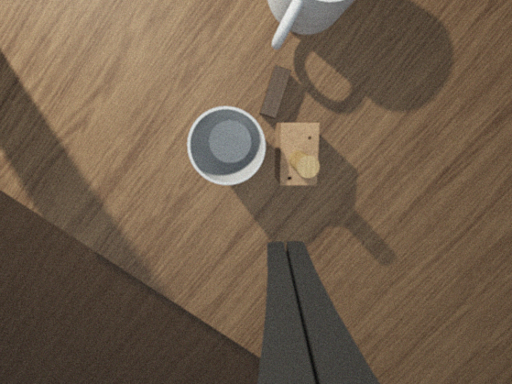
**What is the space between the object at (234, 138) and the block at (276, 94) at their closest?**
15mm

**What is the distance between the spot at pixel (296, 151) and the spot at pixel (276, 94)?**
75mm

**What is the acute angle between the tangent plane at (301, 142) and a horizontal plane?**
0 deg

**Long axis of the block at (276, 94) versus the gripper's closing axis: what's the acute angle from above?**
71 deg

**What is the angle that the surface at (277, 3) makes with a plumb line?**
0 deg

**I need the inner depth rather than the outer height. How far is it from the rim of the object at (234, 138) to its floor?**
79mm

